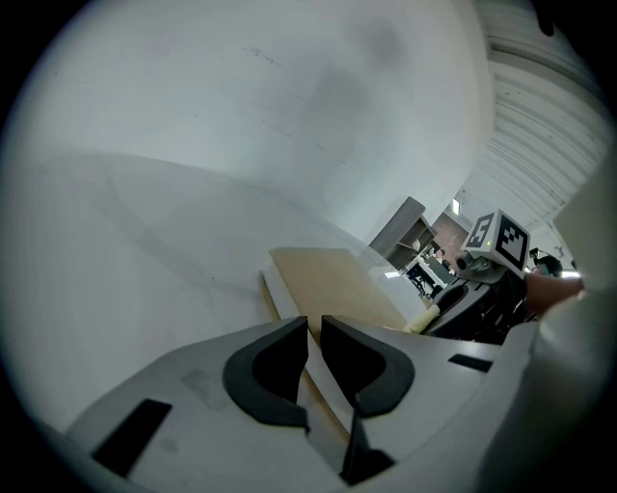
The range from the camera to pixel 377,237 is 91.2 cm.
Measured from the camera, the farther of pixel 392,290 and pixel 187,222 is pixel 392,290.
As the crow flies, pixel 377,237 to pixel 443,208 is 108.5 cm.
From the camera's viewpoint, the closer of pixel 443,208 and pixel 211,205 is pixel 211,205.
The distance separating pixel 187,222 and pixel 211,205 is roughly 6.6 cm.
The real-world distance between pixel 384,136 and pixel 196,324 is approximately 69.5 cm.
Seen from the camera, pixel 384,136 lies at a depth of 43.4 cm.
